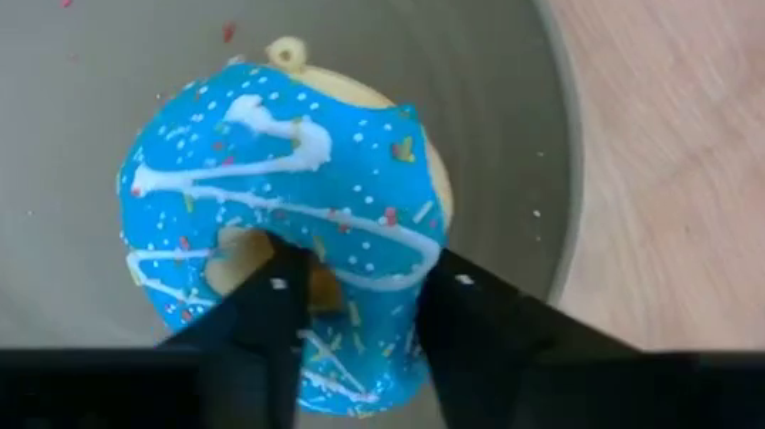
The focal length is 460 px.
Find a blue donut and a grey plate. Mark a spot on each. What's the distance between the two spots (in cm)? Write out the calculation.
Blue donut: at (283, 215), depth ≈ 8.7 cm
Grey plate: at (0, 131), depth ≈ 12.6 cm
Difference in the image plane ≈ 8.3 cm
Depth difference = 12.6 − 8.7 = 3.9 cm
Distance = √(difference in the image plane² + depth difference²) = √(8.3² + 3.9²) = 9.2 cm
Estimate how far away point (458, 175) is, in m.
0.12
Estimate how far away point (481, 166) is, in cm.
12.1
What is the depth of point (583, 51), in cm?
11.3
